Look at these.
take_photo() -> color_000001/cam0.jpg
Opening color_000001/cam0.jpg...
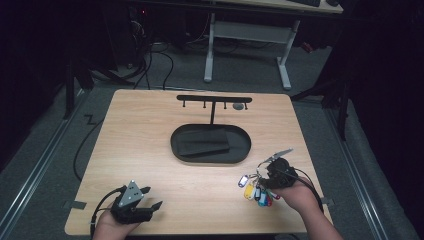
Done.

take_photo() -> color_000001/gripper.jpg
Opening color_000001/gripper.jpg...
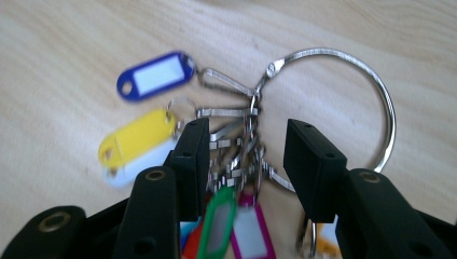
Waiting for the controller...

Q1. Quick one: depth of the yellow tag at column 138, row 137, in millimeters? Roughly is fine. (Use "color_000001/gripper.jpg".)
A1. about 131 millimeters

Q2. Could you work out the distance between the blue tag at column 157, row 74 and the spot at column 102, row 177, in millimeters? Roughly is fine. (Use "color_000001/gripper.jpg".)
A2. about 68 millimeters

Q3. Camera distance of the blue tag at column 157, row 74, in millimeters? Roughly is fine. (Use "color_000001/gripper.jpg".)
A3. about 139 millimeters

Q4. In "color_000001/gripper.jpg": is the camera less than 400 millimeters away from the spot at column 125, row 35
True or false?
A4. true

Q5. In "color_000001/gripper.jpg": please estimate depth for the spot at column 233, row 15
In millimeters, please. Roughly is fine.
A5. about 147 millimeters

